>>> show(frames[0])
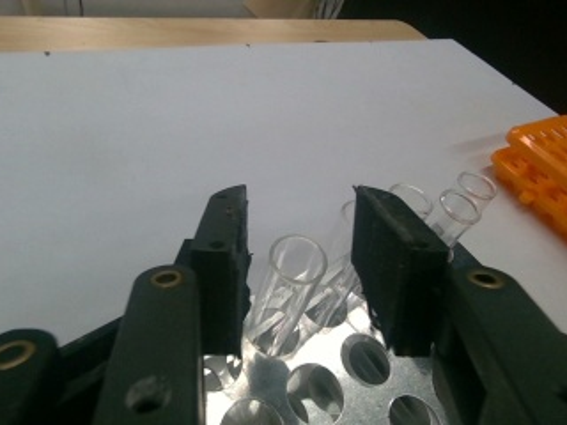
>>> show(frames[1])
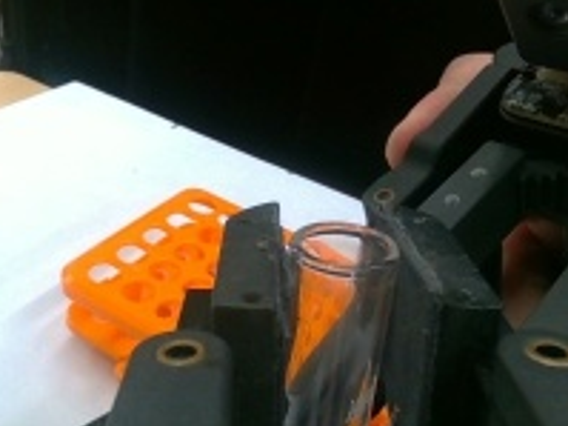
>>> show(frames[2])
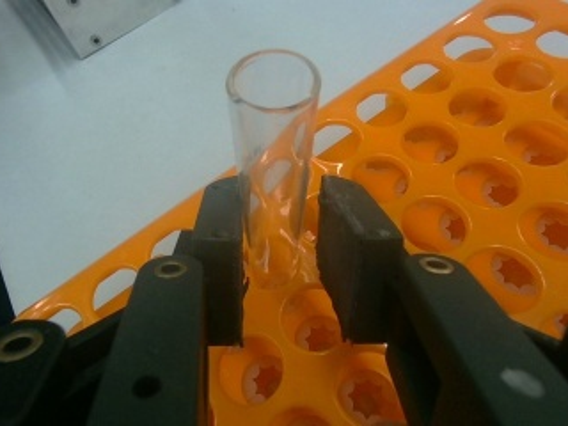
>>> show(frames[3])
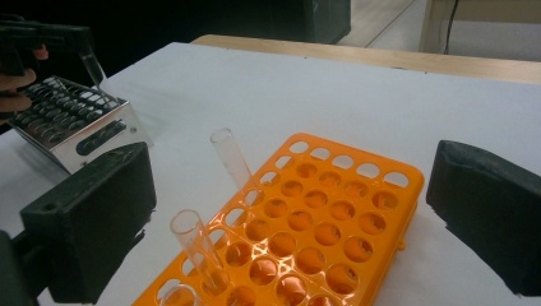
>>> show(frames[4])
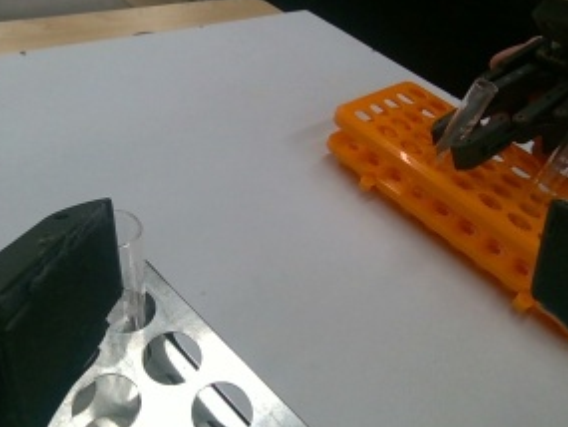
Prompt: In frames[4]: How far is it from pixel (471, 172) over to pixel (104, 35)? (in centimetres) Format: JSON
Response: {"result_cm": 40.5}

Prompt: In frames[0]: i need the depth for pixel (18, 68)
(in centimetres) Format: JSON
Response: {"result_cm": 28.6}

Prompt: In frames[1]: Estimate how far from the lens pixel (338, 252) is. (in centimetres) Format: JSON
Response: {"result_cm": 9.2}

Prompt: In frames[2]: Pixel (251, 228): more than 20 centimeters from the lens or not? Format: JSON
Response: {"result": false}

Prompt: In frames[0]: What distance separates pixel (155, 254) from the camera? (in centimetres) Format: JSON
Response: {"result_cm": 21.8}

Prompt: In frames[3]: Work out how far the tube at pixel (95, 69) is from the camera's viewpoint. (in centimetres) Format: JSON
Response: {"result_cm": 31.9}

